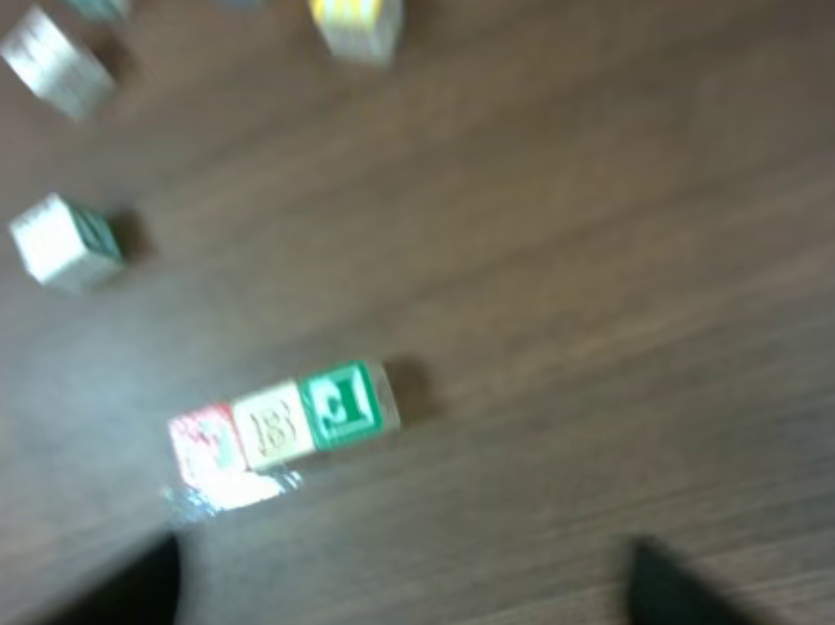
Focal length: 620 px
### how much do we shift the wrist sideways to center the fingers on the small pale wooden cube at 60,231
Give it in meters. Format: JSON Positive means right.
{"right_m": -0.16}

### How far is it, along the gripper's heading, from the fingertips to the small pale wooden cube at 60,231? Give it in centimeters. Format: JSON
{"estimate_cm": 21}

